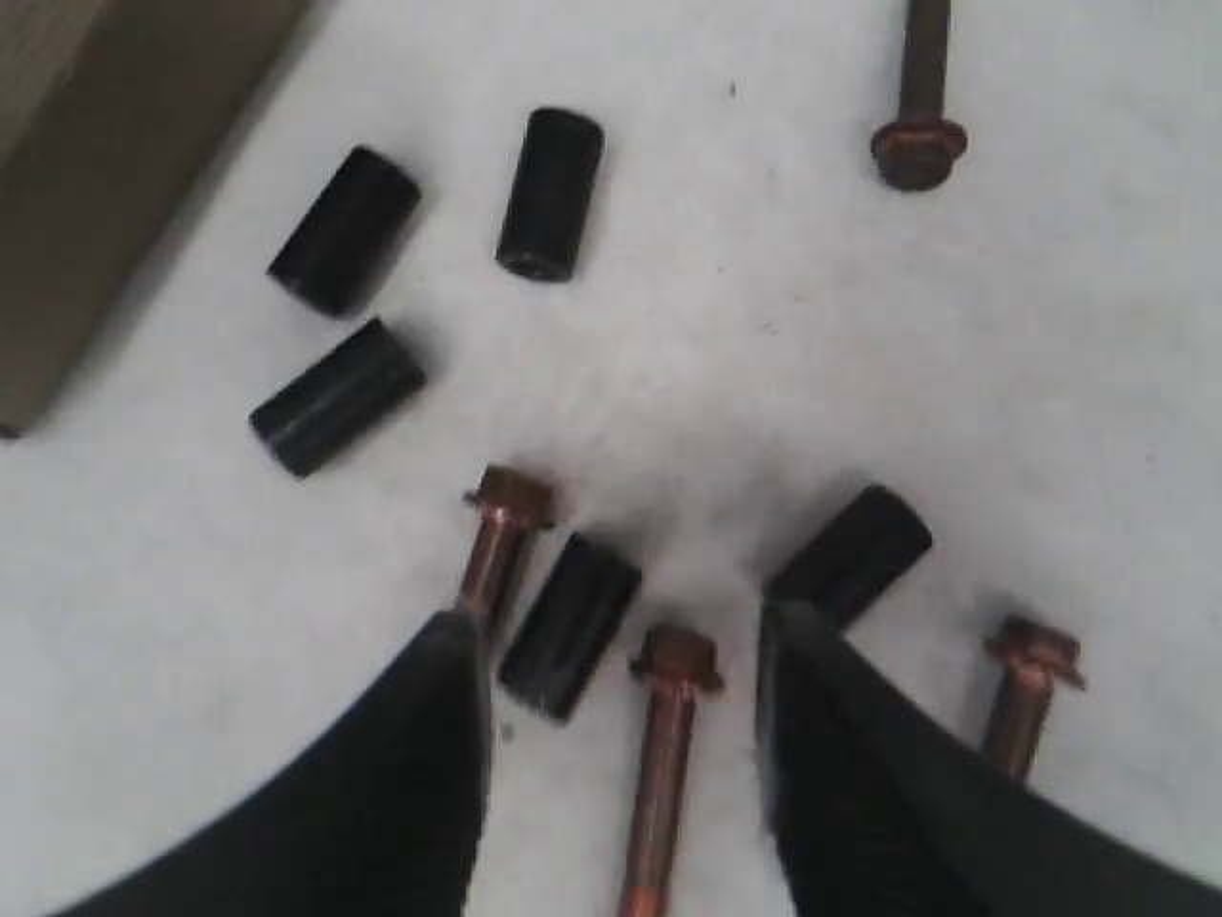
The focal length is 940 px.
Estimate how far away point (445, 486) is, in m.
0.20
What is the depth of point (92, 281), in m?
0.19
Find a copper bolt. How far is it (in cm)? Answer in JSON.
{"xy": [667, 763], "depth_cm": 19.0}
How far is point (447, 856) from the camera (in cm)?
9.6
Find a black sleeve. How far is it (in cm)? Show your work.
Location: (569, 625)
Endpoints: (527, 705), (612, 549)
Span in pixels = sqrt((612 - 527)**2 + (705 - 549)**2) = 178 px
Real span ~ 3.5 cm
Depth = focal length * real span / span in pixels = 940 * 3.5 / 178 = 18.5 cm
